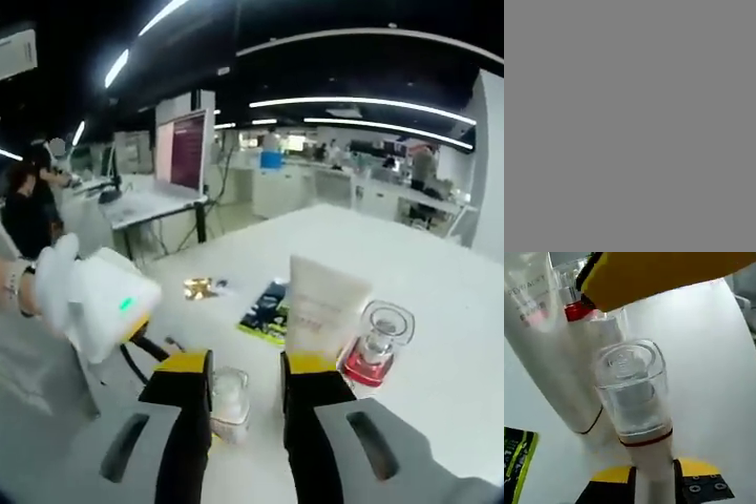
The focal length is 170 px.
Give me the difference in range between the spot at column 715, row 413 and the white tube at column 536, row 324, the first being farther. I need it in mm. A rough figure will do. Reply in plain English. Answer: About 81 millimeters.
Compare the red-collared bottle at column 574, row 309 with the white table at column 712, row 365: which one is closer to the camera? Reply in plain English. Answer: the red-collared bottle
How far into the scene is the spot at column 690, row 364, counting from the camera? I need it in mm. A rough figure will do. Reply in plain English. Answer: It's 248 millimeters away.
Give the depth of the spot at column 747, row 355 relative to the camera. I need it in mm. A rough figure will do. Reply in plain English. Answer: Maybe 236 millimeters.
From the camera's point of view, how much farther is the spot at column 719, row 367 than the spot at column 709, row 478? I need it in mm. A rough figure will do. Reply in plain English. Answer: 151 millimeters behind.
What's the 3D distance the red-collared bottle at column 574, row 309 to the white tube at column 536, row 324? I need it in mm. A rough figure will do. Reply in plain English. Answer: About 42 millimeters.
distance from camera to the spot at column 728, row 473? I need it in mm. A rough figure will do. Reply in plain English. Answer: Its depth is about 121 millimeters.
